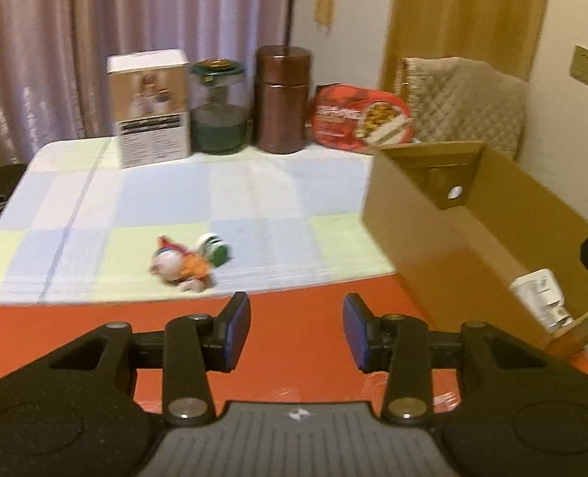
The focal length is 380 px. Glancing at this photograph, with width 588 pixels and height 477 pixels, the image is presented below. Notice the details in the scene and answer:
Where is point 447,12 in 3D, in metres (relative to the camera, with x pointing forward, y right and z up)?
(0.693, 0.351, 0.511)

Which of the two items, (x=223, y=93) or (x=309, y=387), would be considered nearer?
(x=309, y=387)

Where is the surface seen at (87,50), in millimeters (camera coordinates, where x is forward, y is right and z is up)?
(1146, -798, 701)

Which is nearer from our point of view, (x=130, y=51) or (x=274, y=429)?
(x=274, y=429)

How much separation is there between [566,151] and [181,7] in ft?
4.619

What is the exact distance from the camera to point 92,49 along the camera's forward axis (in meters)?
1.156

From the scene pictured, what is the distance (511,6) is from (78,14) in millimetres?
1445

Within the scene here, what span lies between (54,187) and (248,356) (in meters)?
0.461

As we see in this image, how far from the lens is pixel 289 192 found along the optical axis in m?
0.607

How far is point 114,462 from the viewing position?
0.046 metres

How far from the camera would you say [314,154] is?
718 mm

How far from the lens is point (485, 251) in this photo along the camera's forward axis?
525 millimetres

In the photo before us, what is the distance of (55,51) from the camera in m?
1.156

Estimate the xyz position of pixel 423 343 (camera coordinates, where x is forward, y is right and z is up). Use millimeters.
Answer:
(87, 32, -26)

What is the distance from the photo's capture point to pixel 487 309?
317mm

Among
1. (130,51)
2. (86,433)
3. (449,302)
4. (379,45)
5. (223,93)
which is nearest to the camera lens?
(86,433)

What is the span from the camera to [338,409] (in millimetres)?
63

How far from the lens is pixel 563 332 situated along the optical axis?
0.245 metres

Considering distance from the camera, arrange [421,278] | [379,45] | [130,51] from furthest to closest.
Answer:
[130,51] > [379,45] > [421,278]

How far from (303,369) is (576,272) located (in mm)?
379

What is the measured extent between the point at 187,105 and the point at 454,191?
1.568 feet

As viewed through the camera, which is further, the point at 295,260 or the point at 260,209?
the point at 260,209

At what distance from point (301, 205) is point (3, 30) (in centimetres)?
148.3
